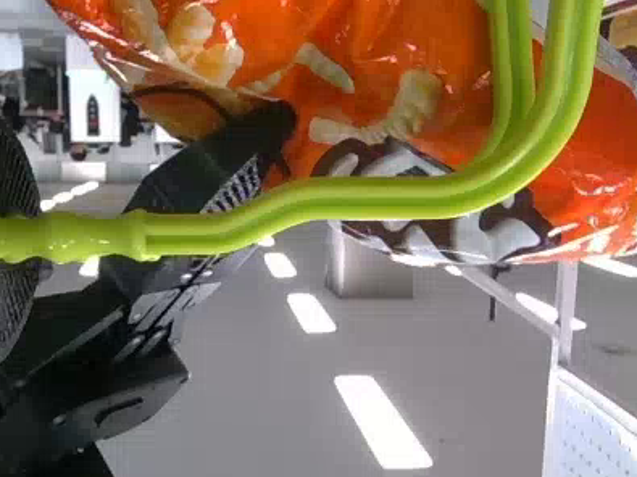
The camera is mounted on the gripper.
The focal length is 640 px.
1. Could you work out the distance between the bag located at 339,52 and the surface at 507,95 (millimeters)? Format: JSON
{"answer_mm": 43}
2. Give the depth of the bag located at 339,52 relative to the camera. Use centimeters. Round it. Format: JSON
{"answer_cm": 16}
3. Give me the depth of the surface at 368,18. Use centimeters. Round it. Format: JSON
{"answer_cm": 15}
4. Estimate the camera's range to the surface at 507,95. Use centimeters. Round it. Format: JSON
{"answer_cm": 14}
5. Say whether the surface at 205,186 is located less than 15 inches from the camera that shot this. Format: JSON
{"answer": true}
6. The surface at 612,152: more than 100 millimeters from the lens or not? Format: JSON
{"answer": true}
